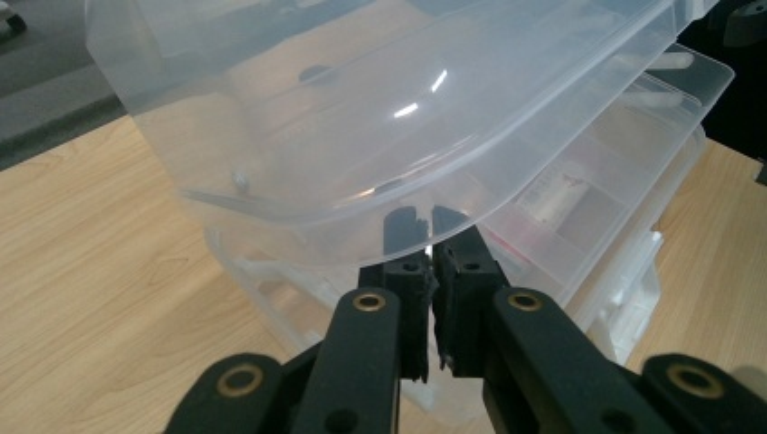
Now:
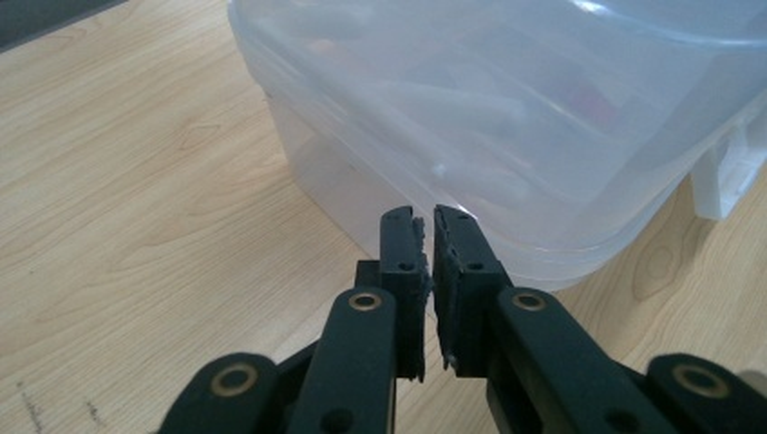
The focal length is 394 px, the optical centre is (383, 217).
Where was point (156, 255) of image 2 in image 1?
[121, 402]
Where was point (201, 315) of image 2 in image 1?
out of view
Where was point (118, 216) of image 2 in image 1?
[85, 359]
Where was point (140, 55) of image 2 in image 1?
[114, 182]
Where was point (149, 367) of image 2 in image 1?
out of view
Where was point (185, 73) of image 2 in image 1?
[157, 202]
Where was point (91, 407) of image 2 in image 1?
out of view
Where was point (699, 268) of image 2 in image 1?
hidden
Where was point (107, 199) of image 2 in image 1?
[75, 341]
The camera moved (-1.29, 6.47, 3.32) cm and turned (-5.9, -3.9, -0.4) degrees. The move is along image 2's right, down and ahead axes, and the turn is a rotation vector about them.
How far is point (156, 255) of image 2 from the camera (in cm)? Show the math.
In image 1: (121, 402)
Lens distortion: small
With the camera's turn undone = (121, 402) rotated by (5.9, 3.9, 0.4) degrees = (166, 347)
Disparity in y = 347 - 255 = 92 px
Pixels from centre = 347 - 217 = 130 px
Depth = (focal length × move down - pixels from centre × move ahead) / disparity = (394 × 6.47 - 130 × 3.32) / 92 = (2549.18 - 431.6) / 92 = 2117.58 / 92 = 23.0 cm
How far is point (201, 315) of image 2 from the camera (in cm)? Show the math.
In image 1: out of view, so can't triangulate
Depth ≈ 21.1 cm
